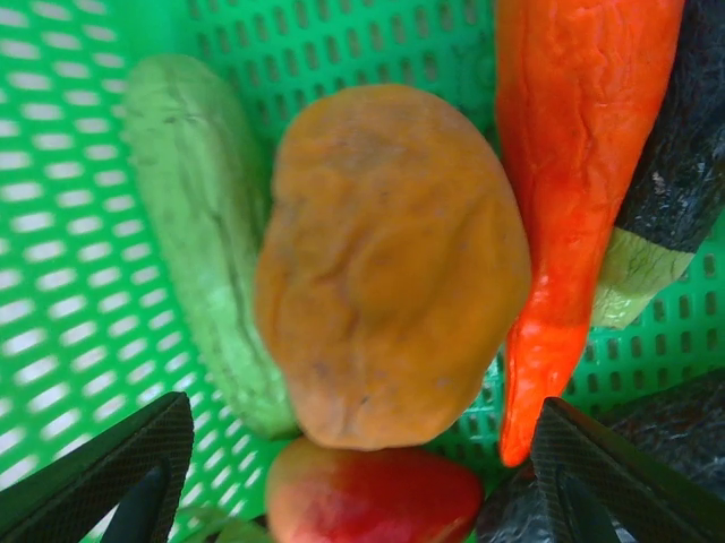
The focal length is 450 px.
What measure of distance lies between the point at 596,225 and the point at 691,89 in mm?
34

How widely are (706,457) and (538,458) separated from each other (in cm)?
5.2

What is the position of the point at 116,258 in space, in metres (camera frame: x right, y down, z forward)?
(-0.068, -0.003, 0.124)

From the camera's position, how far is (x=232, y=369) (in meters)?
0.133

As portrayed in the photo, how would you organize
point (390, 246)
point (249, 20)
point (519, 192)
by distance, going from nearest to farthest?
point (390, 246), point (519, 192), point (249, 20)

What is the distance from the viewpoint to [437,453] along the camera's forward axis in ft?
0.532

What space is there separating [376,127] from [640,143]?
0.059 meters

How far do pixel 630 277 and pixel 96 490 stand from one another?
0.125 metres

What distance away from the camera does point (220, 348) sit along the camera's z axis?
13.2cm

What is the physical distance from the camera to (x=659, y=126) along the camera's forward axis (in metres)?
0.101

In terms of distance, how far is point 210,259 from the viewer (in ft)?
0.404

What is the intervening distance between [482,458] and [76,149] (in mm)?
161

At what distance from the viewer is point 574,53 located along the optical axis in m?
0.091

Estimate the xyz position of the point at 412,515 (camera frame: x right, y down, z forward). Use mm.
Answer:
(16, 73, 130)

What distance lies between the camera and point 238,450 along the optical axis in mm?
157

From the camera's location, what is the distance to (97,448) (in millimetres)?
68

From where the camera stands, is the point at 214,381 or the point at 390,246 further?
the point at 214,381

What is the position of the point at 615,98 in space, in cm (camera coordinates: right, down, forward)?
(5.4, -3.6, 9.3)

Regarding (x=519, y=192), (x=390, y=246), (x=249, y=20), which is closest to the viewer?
(x=390, y=246)

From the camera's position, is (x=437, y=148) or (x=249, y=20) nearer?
(x=437, y=148)

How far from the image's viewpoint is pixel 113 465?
6.8cm

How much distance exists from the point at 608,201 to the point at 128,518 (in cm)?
11.8

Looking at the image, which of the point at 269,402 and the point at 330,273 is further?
the point at 269,402
